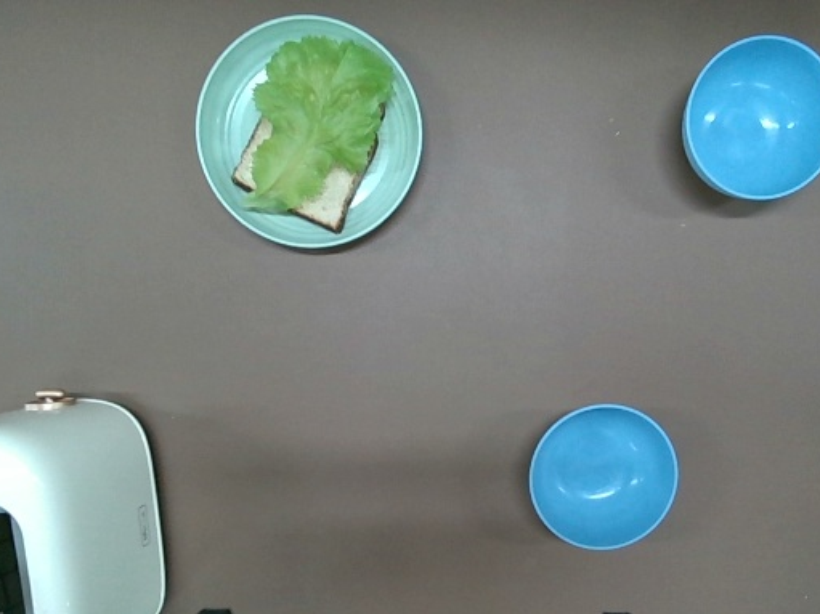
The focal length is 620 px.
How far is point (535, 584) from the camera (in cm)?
62.6
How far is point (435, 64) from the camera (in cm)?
56.6
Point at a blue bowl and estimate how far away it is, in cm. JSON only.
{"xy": [763, 121], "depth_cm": 56.8}
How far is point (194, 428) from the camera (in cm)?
60.4
